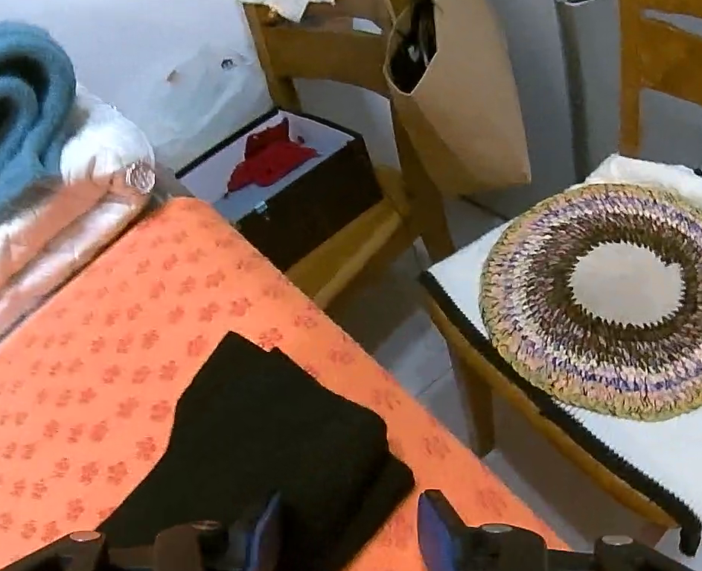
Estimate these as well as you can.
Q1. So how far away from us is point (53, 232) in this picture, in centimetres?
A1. 31.4 cm

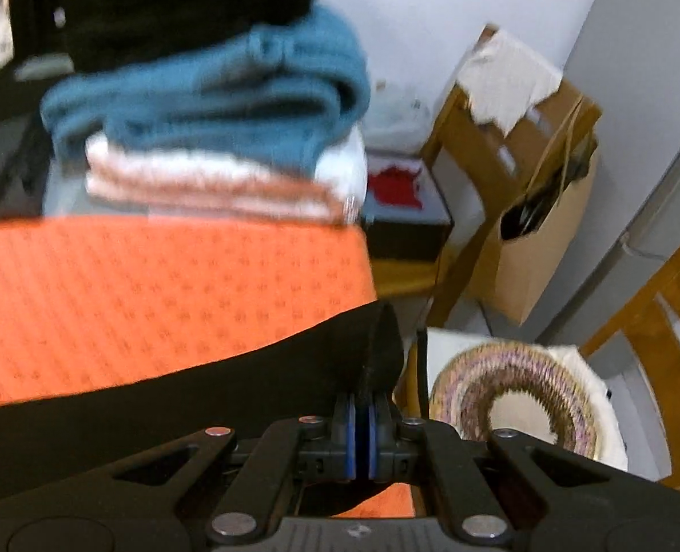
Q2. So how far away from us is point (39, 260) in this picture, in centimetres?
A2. 32.3 cm

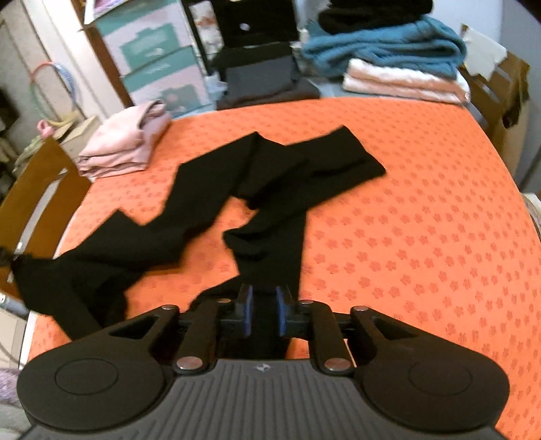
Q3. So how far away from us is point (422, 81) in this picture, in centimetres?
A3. 34.8 cm

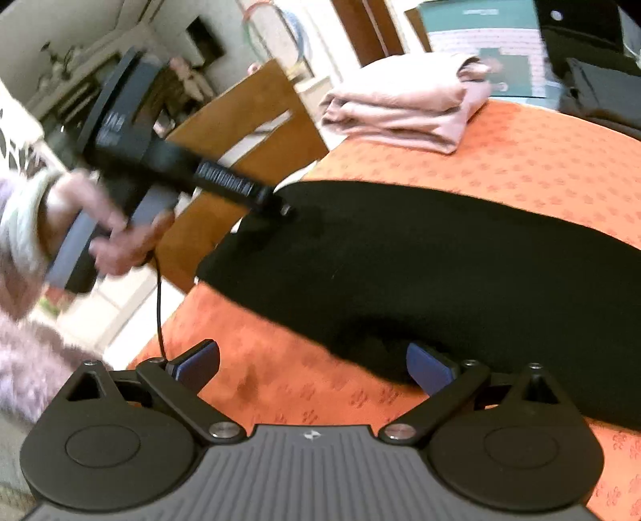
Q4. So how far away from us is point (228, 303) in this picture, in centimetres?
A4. 27.0 cm

